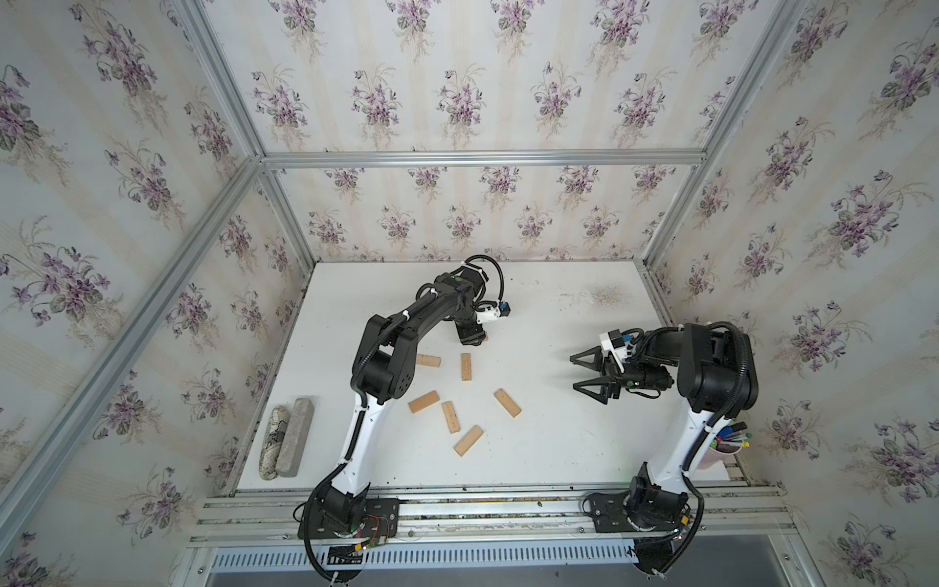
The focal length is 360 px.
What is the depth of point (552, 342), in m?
1.029
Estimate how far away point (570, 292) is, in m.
1.154
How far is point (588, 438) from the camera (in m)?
0.863
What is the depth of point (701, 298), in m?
1.051
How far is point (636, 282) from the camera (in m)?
1.196
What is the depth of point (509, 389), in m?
0.936
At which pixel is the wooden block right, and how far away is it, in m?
(506, 400), 0.913 m
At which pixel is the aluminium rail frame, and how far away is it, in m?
(753, 516), 0.752 m
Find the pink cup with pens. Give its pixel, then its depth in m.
(728, 440), 0.766 m
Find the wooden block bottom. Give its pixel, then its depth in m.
(463, 446), 0.837 m
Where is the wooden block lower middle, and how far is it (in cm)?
(452, 421), 87.3 cm
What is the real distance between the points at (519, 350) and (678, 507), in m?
0.479
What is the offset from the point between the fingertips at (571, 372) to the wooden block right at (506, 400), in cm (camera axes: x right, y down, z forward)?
-14.8, 8.7, 6.8
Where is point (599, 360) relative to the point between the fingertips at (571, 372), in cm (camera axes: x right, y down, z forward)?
7.6, -2.2, 3.3
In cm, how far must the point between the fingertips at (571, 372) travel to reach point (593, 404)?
8.7
